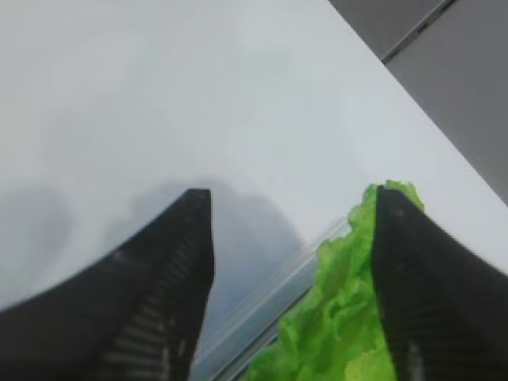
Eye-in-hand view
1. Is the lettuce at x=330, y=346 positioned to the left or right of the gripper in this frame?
right
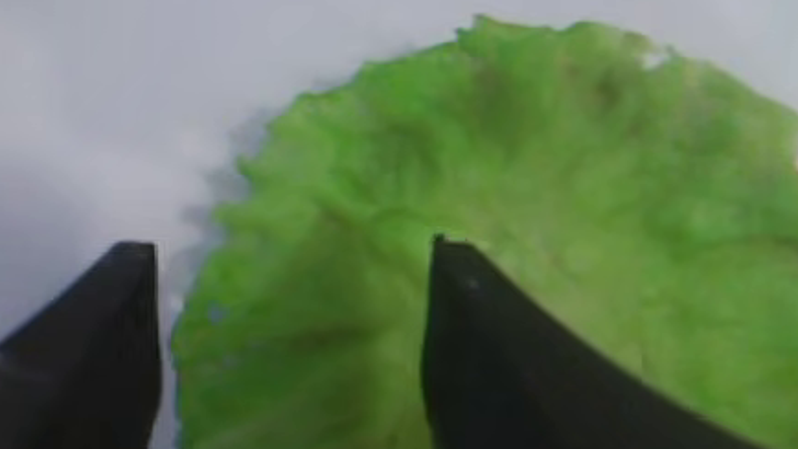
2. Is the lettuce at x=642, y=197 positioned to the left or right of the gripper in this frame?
right
